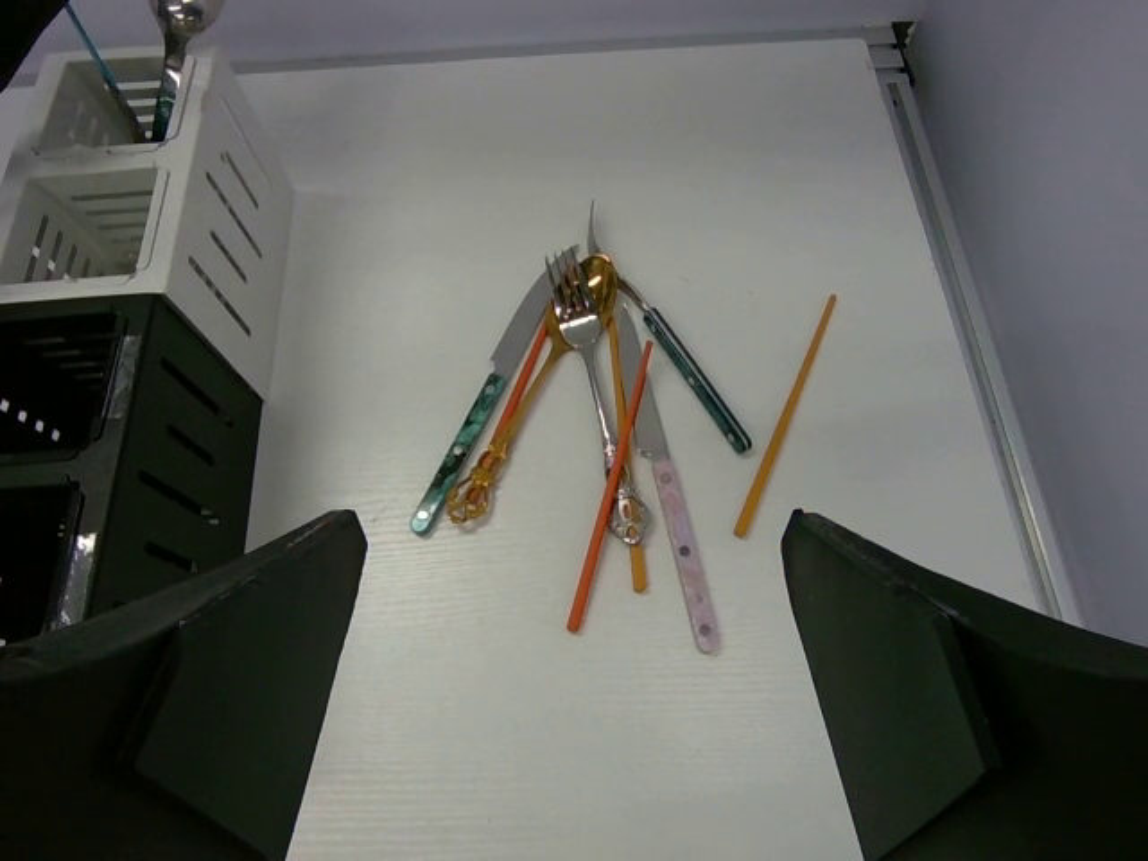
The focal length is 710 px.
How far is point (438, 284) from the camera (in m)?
0.50
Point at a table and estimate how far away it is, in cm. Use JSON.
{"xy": [451, 756], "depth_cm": 37.7}
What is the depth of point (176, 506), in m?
0.36
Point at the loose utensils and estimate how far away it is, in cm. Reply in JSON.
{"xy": [594, 366], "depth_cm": 46.6}
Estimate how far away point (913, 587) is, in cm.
9.6
